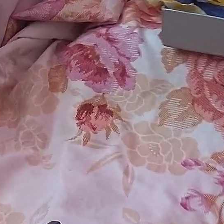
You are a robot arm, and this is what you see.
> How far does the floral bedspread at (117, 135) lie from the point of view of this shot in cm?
26.7 centimeters
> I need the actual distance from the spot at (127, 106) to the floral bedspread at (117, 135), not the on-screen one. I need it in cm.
3.8 centimeters
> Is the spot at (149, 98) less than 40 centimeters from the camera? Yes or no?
Yes
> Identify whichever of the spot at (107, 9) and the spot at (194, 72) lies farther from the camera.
The spot at (107, 9)
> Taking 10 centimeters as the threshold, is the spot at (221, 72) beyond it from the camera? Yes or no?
Yes
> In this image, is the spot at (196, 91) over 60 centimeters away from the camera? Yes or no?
No
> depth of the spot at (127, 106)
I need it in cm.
29.3 centimeters
